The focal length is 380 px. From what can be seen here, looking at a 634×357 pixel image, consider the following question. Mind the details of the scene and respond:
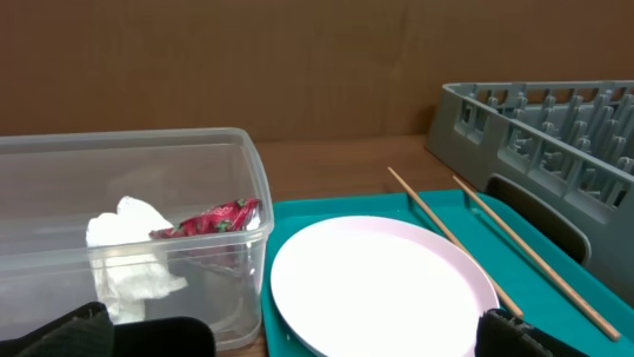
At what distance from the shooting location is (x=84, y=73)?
20.27 inches

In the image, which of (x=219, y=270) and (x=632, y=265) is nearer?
(x=219, y=270)

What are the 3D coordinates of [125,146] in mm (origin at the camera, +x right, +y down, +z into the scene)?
(-185, -31, 359)

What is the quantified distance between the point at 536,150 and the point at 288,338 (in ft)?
1.15

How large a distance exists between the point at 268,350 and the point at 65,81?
47.7cm

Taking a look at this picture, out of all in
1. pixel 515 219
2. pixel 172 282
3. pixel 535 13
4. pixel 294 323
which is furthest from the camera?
pixel 535 13

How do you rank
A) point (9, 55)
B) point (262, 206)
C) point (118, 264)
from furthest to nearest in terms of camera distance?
point (9, 55), point (262, 206), point (118, 264)

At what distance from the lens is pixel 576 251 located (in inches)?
15.74

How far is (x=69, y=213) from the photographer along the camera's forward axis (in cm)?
37.7

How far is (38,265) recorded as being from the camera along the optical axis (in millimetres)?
199

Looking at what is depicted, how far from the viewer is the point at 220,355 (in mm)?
272

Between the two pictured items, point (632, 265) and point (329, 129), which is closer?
point (632, 265)

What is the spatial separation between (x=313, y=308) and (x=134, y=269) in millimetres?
146

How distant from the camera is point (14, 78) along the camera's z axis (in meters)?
0.50

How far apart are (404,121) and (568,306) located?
40.2cm

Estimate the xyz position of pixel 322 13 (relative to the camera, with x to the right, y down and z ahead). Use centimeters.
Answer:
(0.8, -23.7, 55.7)

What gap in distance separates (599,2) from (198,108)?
68.6 centimetres

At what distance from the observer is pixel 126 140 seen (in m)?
0.36

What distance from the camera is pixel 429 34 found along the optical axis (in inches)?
24.17

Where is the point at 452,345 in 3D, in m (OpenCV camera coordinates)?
(0.101, 0.125, 0.287)

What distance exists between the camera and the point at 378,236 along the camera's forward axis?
39.6 centimetres

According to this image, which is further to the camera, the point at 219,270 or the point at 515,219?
the point at 515,219

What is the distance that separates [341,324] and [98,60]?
0.47 metres
